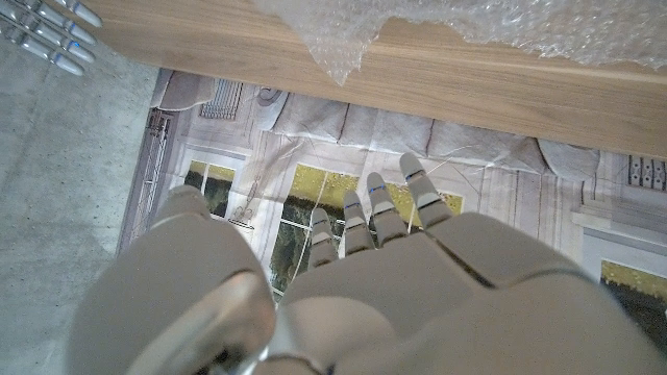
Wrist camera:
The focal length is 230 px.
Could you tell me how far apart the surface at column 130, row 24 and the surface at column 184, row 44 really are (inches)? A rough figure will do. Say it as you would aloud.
Five inches.
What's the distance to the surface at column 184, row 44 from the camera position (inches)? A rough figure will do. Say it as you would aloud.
Twenty inches.
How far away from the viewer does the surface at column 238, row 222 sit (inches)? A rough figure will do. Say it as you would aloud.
Twenty-two inches.
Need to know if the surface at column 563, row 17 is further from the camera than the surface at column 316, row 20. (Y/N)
N.
